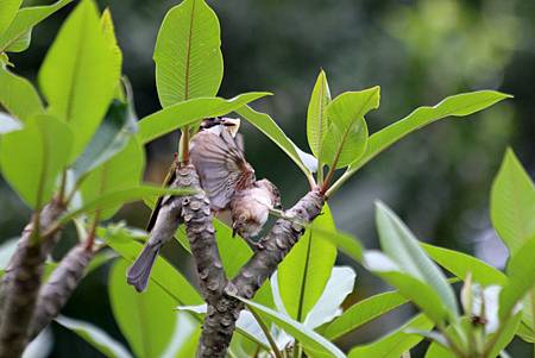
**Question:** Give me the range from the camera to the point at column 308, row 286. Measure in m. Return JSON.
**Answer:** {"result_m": 1.36}

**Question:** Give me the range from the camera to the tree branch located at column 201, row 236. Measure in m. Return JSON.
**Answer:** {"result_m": 1.22}

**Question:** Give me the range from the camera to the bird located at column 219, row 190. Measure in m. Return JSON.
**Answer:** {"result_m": 1.37}

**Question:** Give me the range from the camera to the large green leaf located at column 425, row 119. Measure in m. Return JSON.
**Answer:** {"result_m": 1.27}

